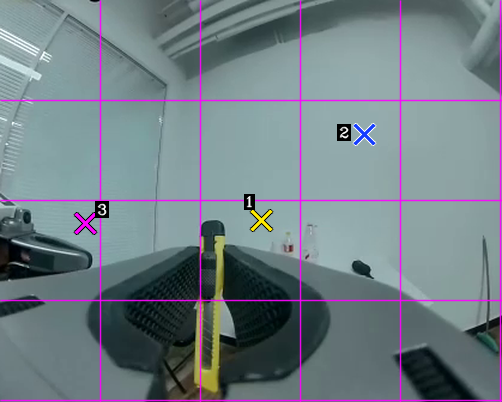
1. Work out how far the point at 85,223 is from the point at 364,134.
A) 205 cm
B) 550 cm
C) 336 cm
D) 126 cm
A) 205 cm
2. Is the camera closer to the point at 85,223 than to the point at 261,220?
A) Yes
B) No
A) Yes
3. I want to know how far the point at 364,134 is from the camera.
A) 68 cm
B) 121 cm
B) 121 cm
